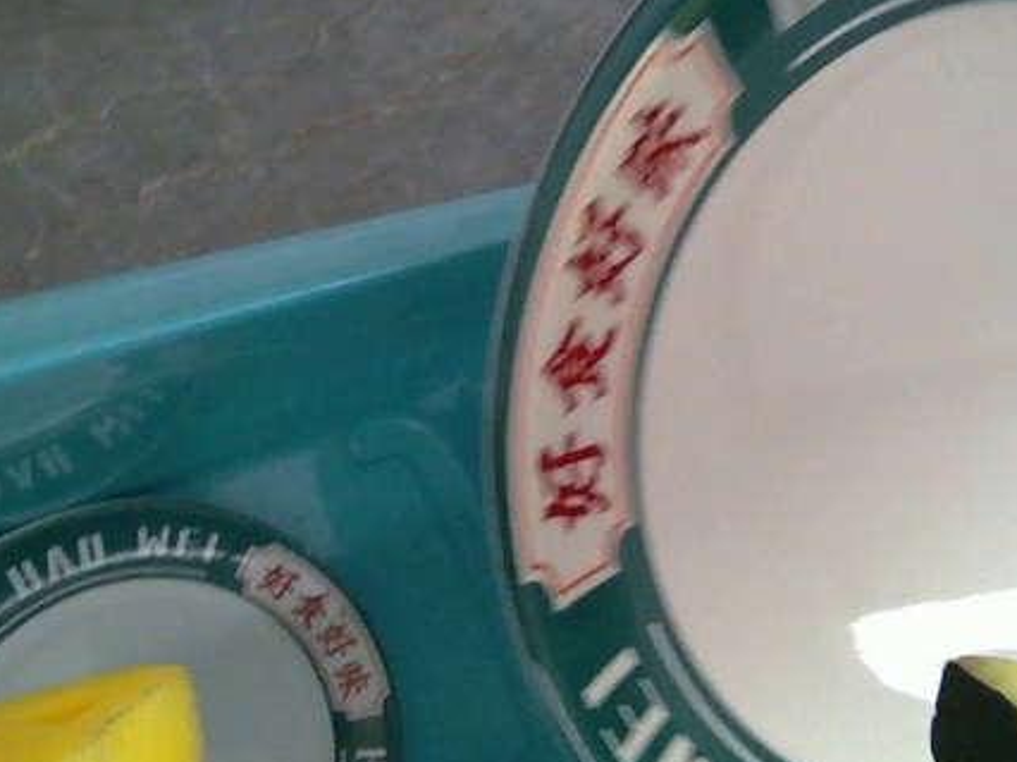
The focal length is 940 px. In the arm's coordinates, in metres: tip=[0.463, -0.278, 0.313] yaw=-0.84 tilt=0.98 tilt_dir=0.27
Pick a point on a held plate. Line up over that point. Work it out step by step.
Held plate: at (941, 338)
Spot straight below the gripper: (110, 732)
Offset right in the picture ≈ 0.078 m
Offset up in the picture ≈ 0.059 m
Picture right, in the arm's axes = (cos(yaw), sin(yaw)) = (cos(-0.84), sin(-0.84)) = (0.667, -0.745)
Picture up, in the arm's axes = (-sin(yaw), cos(yaw)) = (0.745, 0.667)
Move = offset right × picture right + offset up × picture up = 0.078 × (0.667, -0.745) + 0.059 × (0.745, 0.667) = (0.096, -0.019) m
Goal = tip + move = (0.463, -0.278) + (0.096, -0.019) = (0.559, -0.297) m
Length of the move = √(0.096² + (-0.019)²) = 0.098 m
Lined up before moving (within 0.02 m)? 0.098 ≥ 0.02, so no
